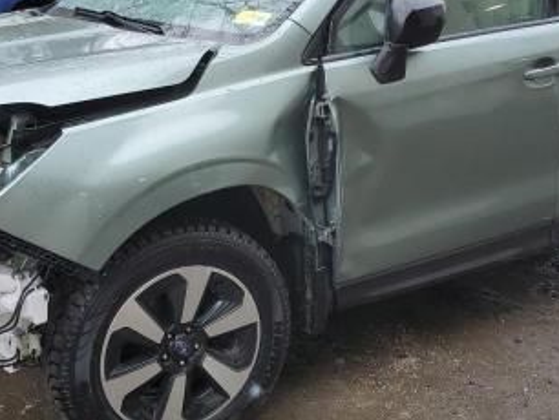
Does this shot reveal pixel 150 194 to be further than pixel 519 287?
No

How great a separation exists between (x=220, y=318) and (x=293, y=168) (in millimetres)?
540

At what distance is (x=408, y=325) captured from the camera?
401cm

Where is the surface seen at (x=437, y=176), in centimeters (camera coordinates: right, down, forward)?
(58, -13, 333)

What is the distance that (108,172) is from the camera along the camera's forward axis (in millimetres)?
2544

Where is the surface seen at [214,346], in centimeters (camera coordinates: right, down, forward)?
(-21, 45, 297)

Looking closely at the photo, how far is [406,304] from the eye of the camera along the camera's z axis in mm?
4233

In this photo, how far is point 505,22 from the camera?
11.6 feet

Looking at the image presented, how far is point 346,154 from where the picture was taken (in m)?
3.03

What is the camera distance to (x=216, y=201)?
2.95 metres

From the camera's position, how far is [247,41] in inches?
117

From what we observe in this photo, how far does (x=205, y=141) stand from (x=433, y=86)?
3.13ft

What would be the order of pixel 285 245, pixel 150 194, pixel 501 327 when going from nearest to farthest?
1. pixel 150 194
2. pixel 285 245
3. pixel 501 327

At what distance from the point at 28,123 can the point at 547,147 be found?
2109 mm

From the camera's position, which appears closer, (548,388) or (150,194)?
(150,194)

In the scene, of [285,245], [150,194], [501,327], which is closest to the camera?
[150,194]

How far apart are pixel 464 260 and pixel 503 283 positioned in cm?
107

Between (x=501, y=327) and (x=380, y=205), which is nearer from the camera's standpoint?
(x=380, y=205)

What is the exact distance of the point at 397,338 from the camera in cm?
389

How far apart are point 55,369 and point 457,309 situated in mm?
2137

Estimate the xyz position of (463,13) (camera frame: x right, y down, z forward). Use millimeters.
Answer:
(702, -751, 3419)

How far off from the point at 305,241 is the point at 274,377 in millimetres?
486

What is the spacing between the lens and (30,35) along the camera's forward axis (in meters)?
3.28
